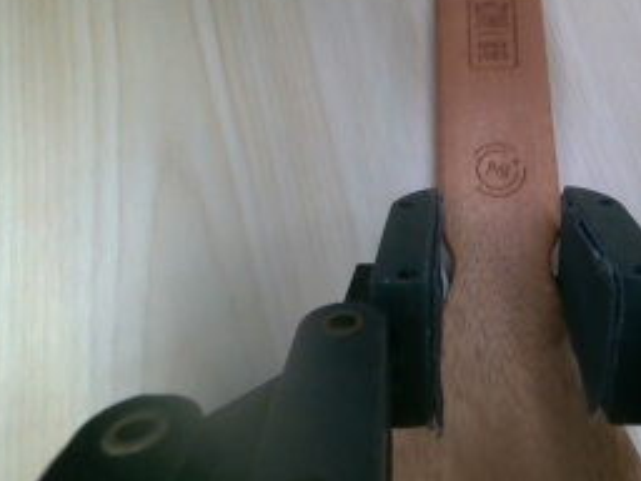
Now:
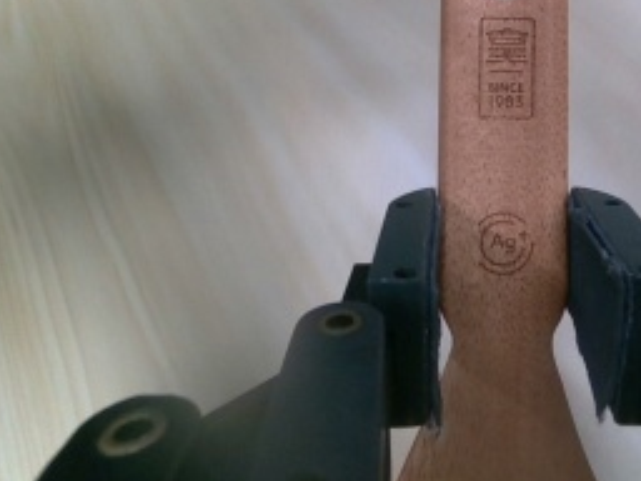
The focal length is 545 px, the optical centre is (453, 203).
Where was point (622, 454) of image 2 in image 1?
out of view
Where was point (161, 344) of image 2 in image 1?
[228, 64]
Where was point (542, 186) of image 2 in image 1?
moved
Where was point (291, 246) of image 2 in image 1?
[428, 1]
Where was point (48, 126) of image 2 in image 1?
out of view
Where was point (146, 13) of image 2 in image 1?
out of view
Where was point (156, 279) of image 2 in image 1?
out of view
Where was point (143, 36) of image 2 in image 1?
out of view
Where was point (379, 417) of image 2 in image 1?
on the gripper
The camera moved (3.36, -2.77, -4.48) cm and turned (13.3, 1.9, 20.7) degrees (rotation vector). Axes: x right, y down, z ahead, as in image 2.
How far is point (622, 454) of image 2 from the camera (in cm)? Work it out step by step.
Match in image 1: out of view, so can't triangulate
Depth by eye ≈ 14.2 cm
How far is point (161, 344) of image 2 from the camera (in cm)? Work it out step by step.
Match in image 1: (228, 64)
Lens distortion: small
With the camera's turn undone = (228, 64) rotated by (-13.3, -1.9, -20.7) degrees = (198, 281)
Disparity in y = 281 − 344 = -63 px
Pixels from centre = 281 − 203 = 78 px
Depth = (focal length × move down − pixels from centre × move ahead) ÷ disparity = (545 × (-2.77) − 78 × (-4.48)) ÷ (-63) = (-1509.65 − (-349.44)) ÷ (-63) = -1160.21 ÷ (-63) = 18.4 cm
